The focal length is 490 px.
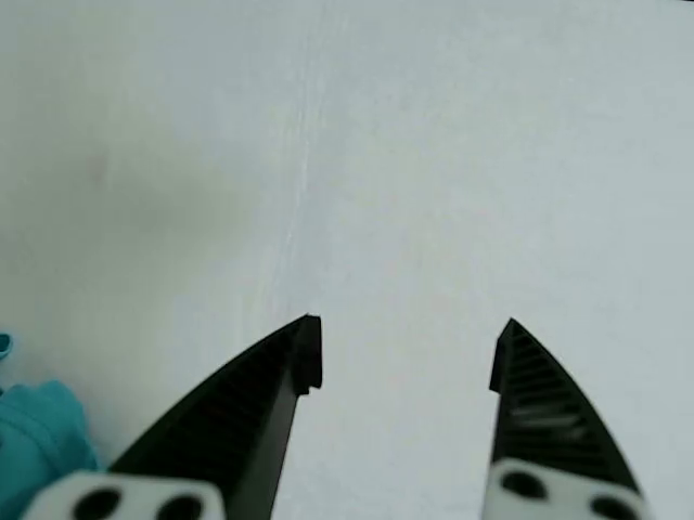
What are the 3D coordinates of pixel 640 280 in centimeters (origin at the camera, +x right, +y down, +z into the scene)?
(16.1, 1.1, 27.1)

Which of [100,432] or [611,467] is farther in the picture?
[100,432]

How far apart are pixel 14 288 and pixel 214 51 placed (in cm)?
17.3

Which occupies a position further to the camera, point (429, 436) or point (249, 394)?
point (429, 436)

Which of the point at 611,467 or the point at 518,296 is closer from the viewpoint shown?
the point at 611,467

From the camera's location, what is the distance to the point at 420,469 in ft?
0.82

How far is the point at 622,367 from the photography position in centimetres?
26.2

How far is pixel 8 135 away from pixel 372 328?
0.23m

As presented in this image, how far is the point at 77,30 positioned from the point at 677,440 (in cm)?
40.8

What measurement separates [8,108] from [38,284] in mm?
107

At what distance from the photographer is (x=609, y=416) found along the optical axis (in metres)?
0.26

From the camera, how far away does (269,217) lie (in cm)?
27.3

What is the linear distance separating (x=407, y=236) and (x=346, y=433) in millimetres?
110

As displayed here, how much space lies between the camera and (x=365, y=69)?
0.955ft

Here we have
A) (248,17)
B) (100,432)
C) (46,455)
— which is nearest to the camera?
(46,455)

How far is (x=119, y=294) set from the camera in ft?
0.86

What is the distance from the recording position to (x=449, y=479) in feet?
0.82

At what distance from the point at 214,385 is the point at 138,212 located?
7.85 inches

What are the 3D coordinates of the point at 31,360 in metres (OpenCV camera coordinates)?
(-0.165, 0.052, 0.256)

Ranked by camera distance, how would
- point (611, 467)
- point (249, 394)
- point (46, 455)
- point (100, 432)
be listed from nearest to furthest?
point (611, 467), point (249, 394), point (46, 455), point (100, 432)

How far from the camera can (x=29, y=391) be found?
0.23m

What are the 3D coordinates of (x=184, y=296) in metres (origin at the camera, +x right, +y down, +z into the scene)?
(-0.088, 0.019, 0.264)

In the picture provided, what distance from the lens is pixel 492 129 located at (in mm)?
285
